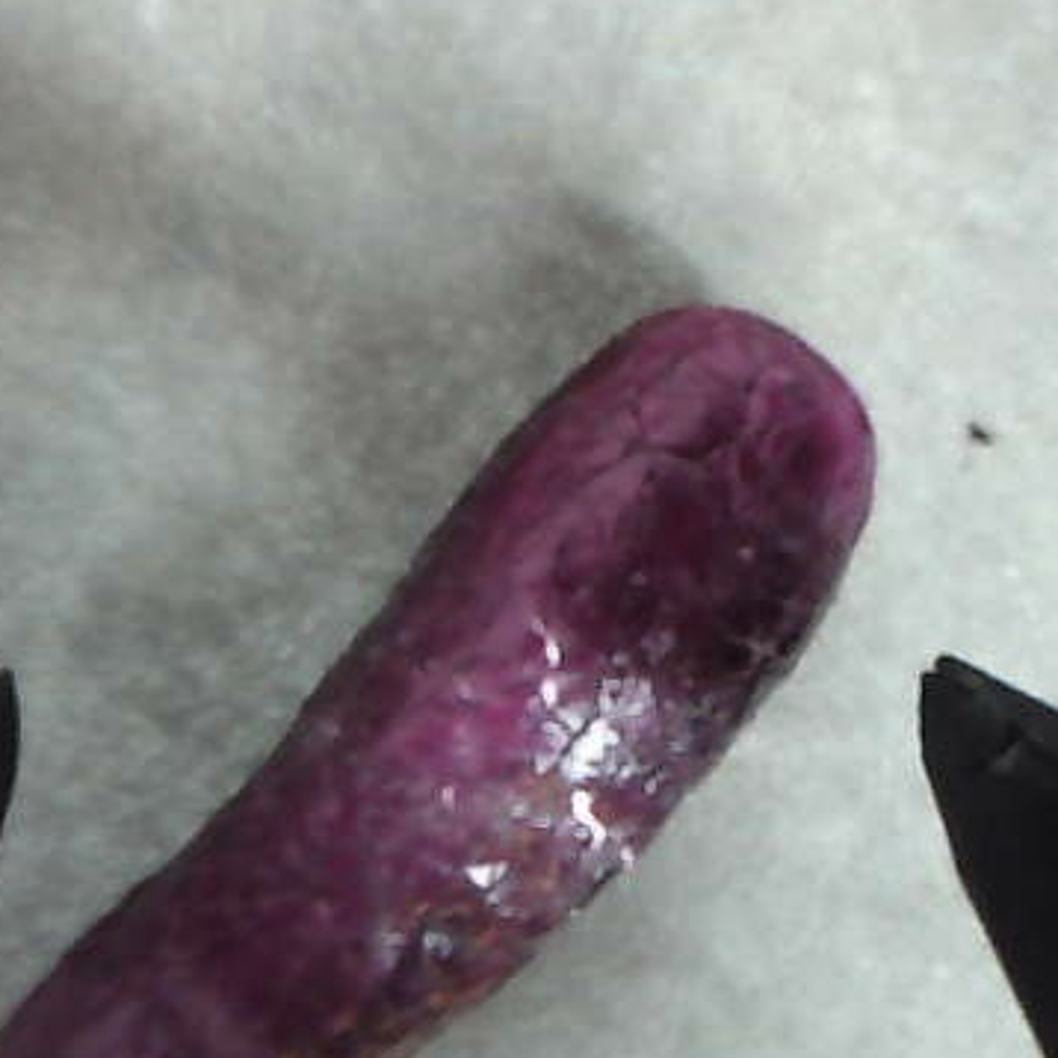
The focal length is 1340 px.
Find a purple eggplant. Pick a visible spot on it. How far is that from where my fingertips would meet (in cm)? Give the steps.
Where the fingertips would meet: pixel (473, 707), depth: about 13.3 cm
Purple eggplant: pixel (580, 639), depth: about 13.6 cm
Forward = object depth - fingertip depth = 13.6 - 13.3 = 0.3 cm
Right of the fingertips: about 1.1 cm
Down from the fingertips: about -0.6 cm
Straight-line distance = sqrt(forward^2 + right^2 + down^2) = sqrt(0.3^2 + 1.1^2 + (-0.6)^2) = 1.3 cm
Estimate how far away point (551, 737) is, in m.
0.135
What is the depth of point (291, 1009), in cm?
13.5
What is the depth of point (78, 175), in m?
0.163
